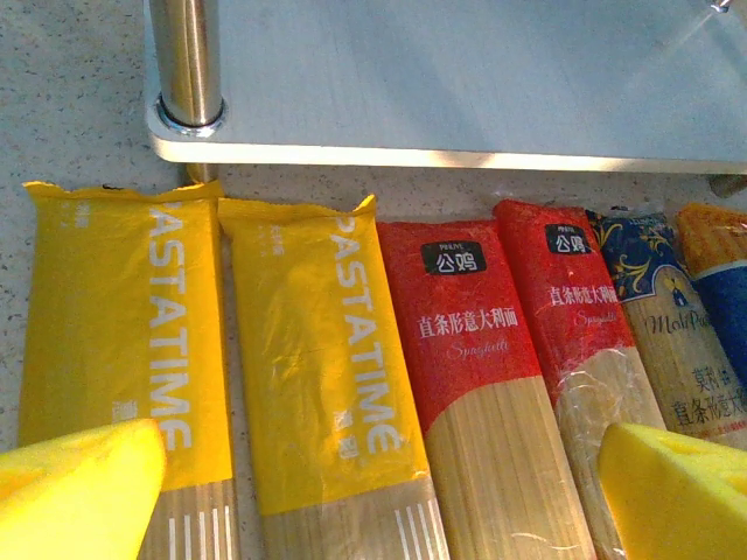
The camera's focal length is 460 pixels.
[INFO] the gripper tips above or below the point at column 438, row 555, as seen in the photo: above
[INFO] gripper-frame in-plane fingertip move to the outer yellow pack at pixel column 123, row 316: left 11.5 cm and down 3.4 cm
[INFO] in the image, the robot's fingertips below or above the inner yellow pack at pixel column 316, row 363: below
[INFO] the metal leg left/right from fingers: left 7.4 cm
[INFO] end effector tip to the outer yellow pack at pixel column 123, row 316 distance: 15.8 cm
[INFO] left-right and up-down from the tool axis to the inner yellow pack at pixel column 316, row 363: left 3.1 cm and down 6.5 cm
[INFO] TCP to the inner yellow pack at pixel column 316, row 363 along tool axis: 11.1 cm
